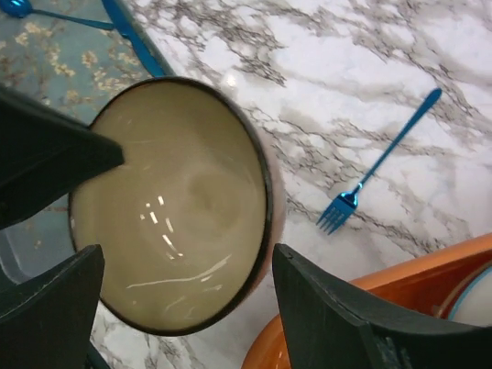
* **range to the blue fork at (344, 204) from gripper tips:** 0.288 meters
